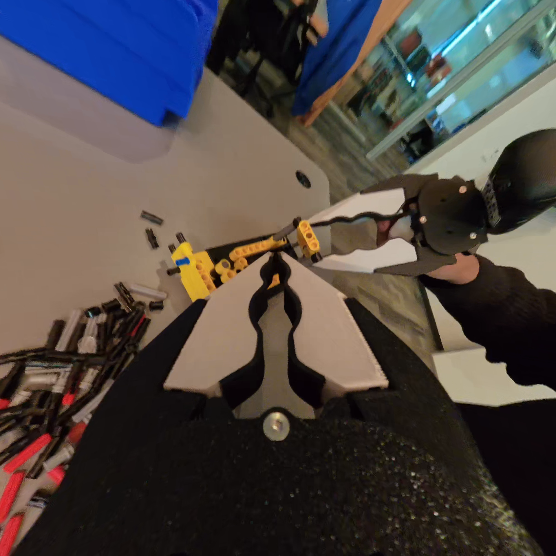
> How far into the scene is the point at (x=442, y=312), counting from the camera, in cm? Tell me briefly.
From where the picture was taken, the point at (x=442, y=312) is about 234.7 cm away.
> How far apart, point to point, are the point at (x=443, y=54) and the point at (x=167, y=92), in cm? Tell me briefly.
Taking depth into account, the point at (x=443, y=54) and the point at (x=167, y=92) are 661.8 cm apart.
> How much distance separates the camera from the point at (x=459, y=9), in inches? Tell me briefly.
The range from the camera to the point at (x=459, y=9) is 157.2 in.
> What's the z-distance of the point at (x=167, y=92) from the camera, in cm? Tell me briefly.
In camera coordinates, the point at (x=167, y=92) has a depth of 20.5 cm.
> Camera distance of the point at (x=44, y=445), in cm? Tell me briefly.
The camera sees the point at (x=44, y=445) at a depth of 10.9 cm.
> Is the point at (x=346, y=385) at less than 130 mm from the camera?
yep
